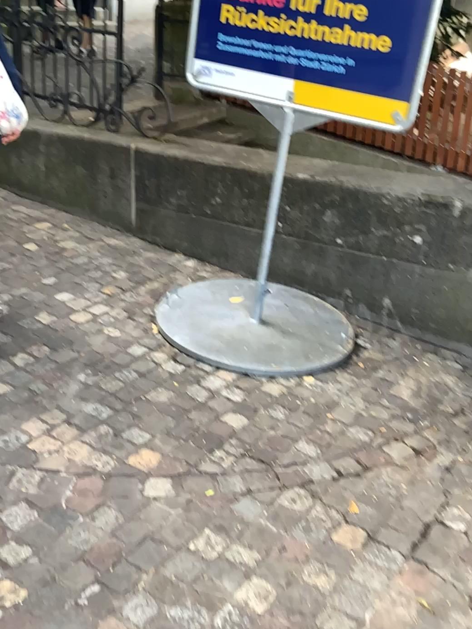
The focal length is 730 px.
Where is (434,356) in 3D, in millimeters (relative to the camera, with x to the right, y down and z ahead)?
(926, 195, 3409)

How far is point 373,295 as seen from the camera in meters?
3.67

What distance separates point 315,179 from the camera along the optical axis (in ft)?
12.0

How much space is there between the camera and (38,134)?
14.8 ft

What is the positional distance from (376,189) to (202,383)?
52.3 inches

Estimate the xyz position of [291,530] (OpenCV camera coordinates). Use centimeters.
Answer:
(16, 63, 219)

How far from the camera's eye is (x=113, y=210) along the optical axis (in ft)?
14.3

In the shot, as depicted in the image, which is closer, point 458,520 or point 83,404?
point 458,520

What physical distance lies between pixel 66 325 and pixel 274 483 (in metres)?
1.29

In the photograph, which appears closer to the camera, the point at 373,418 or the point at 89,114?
the point at 373,418

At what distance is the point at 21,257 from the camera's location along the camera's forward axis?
3.82 metres

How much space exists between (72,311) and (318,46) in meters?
1.59

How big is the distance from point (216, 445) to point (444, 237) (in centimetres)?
156

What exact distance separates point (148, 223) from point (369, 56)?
1858mm

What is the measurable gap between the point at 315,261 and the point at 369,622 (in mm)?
2166

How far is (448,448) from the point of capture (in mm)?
2671

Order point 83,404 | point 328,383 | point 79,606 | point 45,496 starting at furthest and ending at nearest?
1. point 328,383
2. point 83,404
3. point 45,496
4. point 79,606

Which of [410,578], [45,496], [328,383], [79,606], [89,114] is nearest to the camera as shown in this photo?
[79,606]

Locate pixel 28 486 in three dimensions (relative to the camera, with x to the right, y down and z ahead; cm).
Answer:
(-63, 52, 226)

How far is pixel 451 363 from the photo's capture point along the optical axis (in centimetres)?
336

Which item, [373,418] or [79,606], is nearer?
[79,606]

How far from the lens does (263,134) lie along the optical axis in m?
4.10

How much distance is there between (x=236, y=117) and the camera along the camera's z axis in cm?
442
